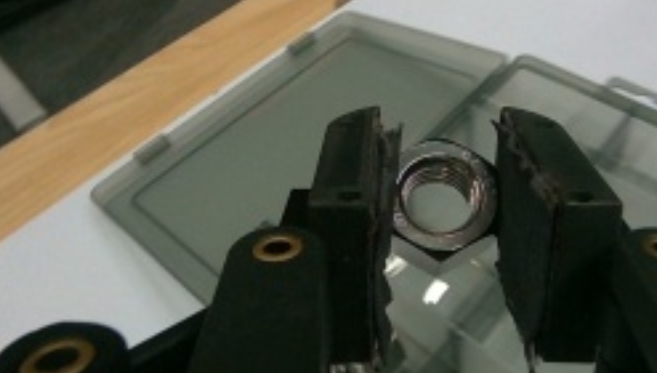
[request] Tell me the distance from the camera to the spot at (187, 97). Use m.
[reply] roughly 0.406 meters
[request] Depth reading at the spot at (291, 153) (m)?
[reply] roughly 0.325 meters
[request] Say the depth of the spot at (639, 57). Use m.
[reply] roughly 0.334 meters
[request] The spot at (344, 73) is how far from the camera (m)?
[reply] roughly 0.359 meters
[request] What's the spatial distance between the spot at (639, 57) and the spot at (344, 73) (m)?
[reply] roughly 0.184 meters
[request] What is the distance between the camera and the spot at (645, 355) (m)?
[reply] roughly 0.060 meters
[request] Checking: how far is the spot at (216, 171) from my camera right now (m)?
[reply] roughly 0.324 meters
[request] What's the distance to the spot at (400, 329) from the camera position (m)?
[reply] roughly 0.247 meters
